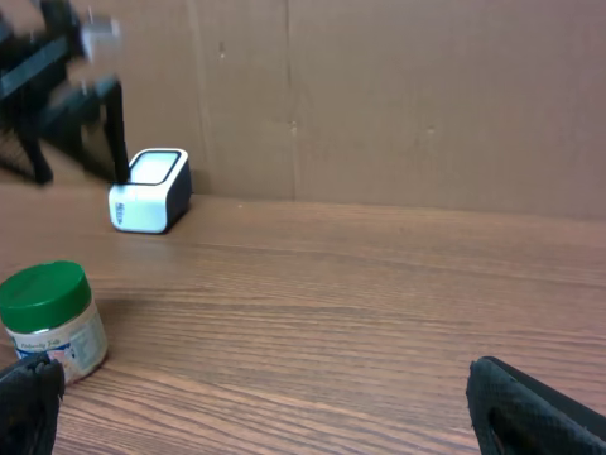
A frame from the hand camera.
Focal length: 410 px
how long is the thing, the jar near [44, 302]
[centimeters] 9.9 centimeters end to end.
